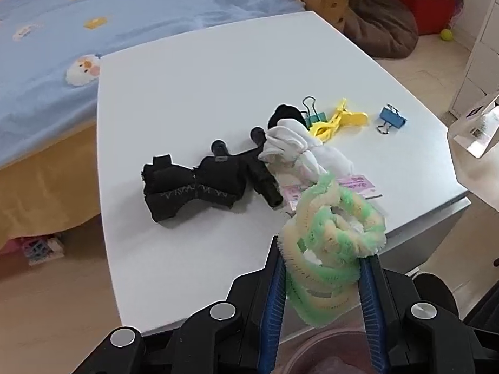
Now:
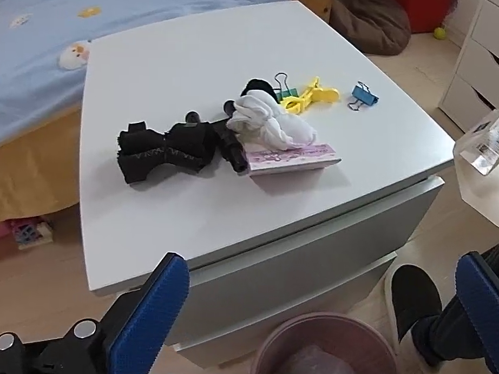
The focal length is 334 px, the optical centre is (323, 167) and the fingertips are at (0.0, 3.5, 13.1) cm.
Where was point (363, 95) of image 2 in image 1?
[392, 117]
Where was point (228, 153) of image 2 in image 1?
[261, 187]
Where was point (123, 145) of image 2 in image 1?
[150, 182]
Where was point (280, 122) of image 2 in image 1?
[316, 155]
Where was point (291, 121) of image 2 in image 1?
[328, 154]
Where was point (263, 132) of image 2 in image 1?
[298, 166]
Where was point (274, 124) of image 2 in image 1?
[310, 157]
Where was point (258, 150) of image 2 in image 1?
[293, 184]
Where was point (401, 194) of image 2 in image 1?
[433, 216]
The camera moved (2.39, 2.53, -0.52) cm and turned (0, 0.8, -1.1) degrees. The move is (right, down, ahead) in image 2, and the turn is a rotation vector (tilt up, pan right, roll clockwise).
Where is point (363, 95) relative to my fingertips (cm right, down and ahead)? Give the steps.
In image 1: (392, 117)
Lens distortion: small
With the camera's turn undone = (392, 117) rotated by (0, -0.8, 1.1) degrees = (388, 118)
Parallax in x = 388 − 363 = 25 px
Pixels from centre = 388 − 323 = 65 px
Depth = (focal length × move right − pixels from centre × move ahead) ÷ parallax = (334 × 2.39 − 65 × (-0.52)) ÷ 25 = (798.26 − (-33.8)) ÷ 25 = 832.06 ÷ 25 = 33.3 cm
Right of the camera ≈ 4.2 cm
Down from the camera ≈ -7.3 cm
Offset = (right, down, depth) − fingertips = (4.2, -7.3, 33.3) − (0.0, 3.5, 13.1) = (4.2, -10.8, 20.2) cm
Between the fingers? no
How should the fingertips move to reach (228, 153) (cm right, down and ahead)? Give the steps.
In image 1: (261, 187)
Lens distortion: small
With the camera's turn undone = (261, 187) rotated by (0, -0.8, 1.1) degrees = (256, 186)
Parallax in y = 186 − 153 = 33 px
Pixels from centre = 186 − 167 = 19 px
Depth = (focal length × move down − pixels from centre × move ahead) ÷ parallax = (334 × 2.53 − 19 × (-0.52)) ÷ 33 = (845.02 − (-9.88)) ÷ 33 = 854.9 ÷ 33 = 25.9 cm
Right of the camera ≈ -7.6 cm
Down from the camera ≈ -1.1 cm
Offset = (right, down, depth) − fingertips = (-7.6, -1.1, 25.9) − (0.0, 3.5, 13.1) = (-7.6, -4.6, 12.8) cm
Between the fingers? no
